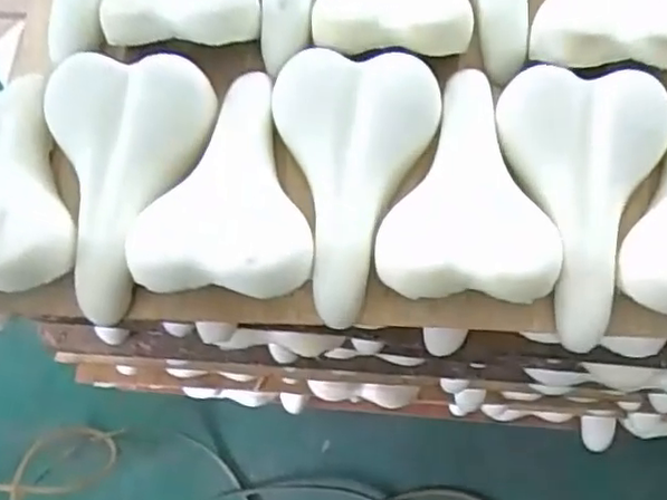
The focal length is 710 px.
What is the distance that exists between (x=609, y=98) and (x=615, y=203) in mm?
102

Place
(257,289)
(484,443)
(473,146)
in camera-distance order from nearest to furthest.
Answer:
1. (257,289)
2. (473,146)
3. (484,443)

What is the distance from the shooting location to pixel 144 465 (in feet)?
4.337

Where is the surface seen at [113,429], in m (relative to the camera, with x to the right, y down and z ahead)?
(-0.401, 0.327, 1.319)

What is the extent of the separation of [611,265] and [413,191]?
0.191 meters

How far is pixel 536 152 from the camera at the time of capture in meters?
0.667

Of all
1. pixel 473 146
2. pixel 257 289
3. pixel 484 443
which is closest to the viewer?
pixel 257 289

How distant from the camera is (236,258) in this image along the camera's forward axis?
23.94 inches

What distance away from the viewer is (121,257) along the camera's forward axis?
0.654 m

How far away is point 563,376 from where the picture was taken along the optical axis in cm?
81.9

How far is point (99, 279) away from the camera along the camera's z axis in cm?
65.5

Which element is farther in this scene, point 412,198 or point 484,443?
point 484,443

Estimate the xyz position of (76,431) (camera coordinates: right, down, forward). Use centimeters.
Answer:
(-47.1, 33.3, 132.9)

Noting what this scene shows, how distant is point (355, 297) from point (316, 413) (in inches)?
29.79

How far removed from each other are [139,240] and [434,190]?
272 mm

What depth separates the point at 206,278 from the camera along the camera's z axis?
0.613 metres

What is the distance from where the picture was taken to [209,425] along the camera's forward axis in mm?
1362

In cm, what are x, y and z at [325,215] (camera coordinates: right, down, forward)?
(-0.7, -3.1, 65.2)

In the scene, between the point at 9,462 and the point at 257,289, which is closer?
the point at 257,289

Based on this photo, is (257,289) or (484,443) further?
(484,443)

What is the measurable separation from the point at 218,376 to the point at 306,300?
0.435 m

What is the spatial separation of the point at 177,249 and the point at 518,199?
31.4 cm

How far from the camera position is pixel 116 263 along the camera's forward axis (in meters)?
0.653
